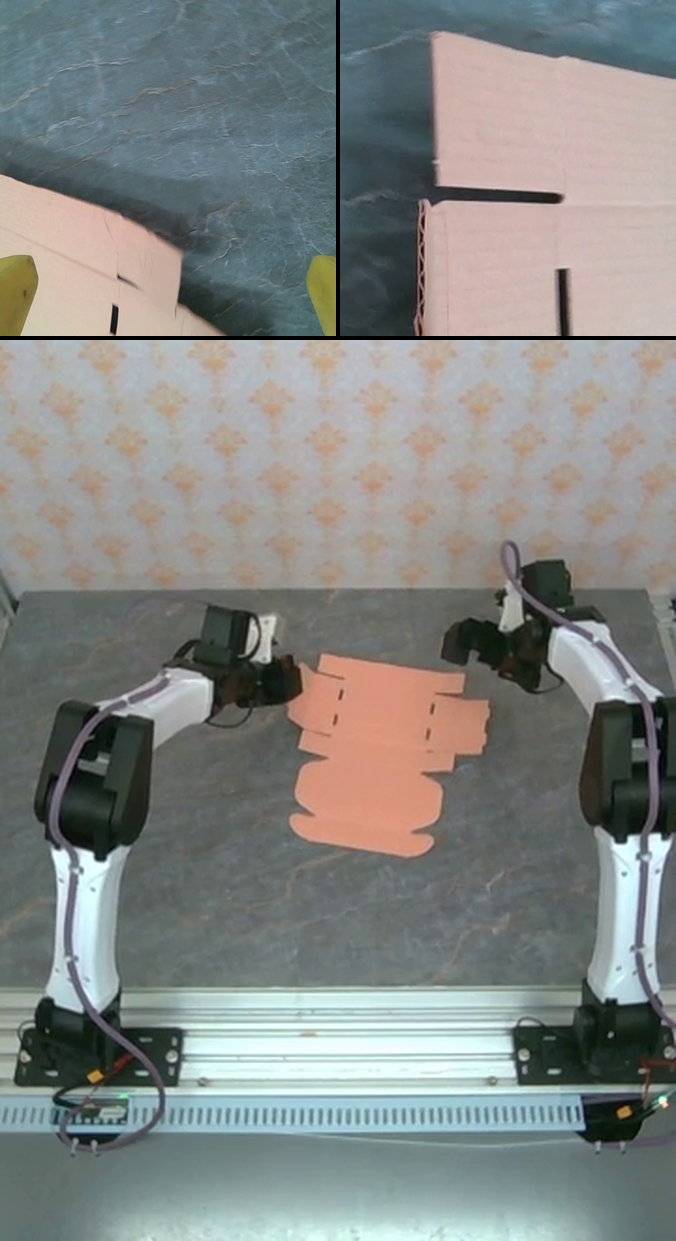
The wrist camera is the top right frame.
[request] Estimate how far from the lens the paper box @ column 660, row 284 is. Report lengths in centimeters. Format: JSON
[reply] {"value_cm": 17.8}
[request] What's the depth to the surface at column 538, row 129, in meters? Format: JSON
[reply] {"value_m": 0.153}
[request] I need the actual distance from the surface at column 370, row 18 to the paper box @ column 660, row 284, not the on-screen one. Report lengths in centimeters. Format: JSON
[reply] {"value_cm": 11.4}
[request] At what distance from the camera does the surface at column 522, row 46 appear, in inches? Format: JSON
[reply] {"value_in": 7.4}
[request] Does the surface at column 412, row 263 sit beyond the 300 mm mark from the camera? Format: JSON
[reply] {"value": false}
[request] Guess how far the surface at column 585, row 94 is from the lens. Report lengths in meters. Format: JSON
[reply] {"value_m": 0.166}
